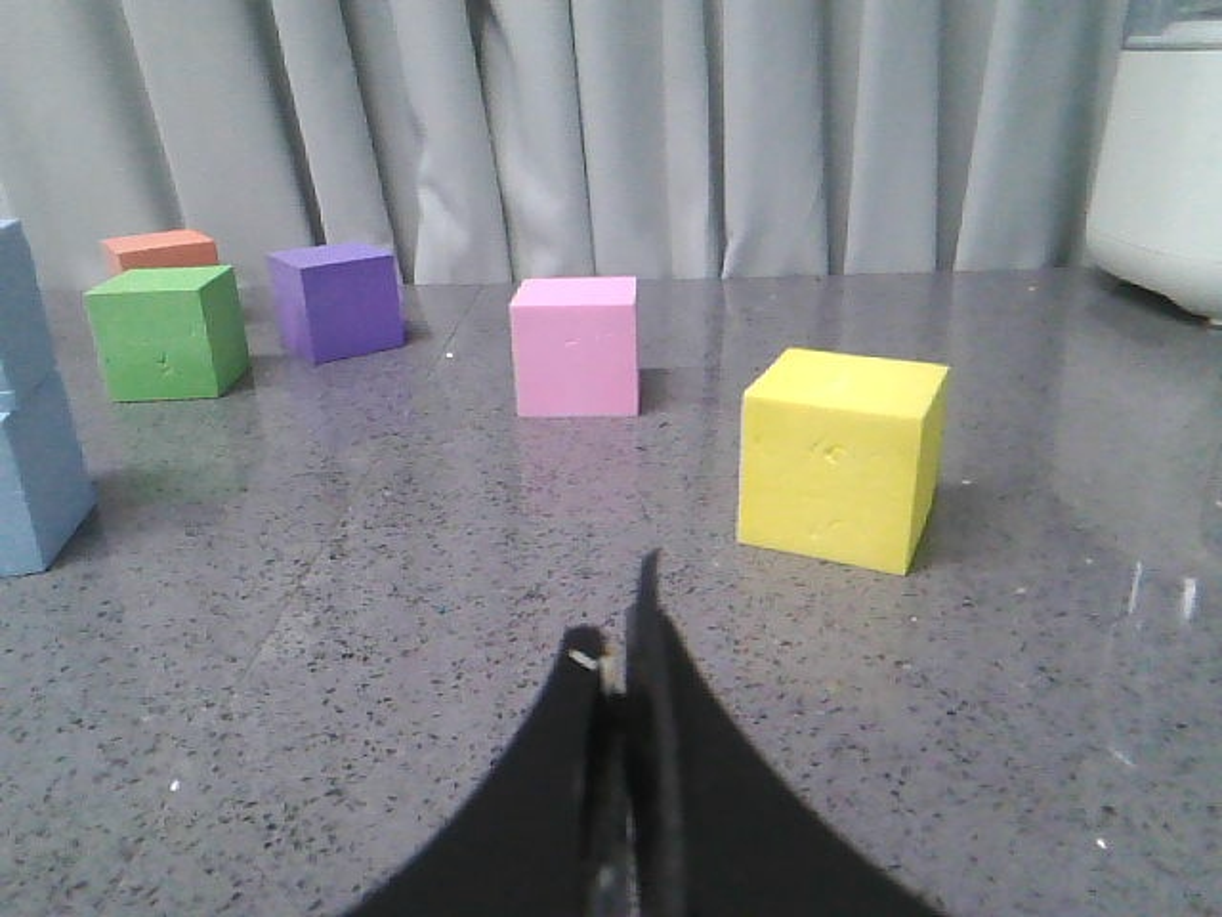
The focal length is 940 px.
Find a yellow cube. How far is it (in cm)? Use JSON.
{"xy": [842, 461], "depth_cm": 32.4}
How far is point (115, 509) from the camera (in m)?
0.395
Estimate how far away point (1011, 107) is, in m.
0.715
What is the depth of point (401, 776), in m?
0.244
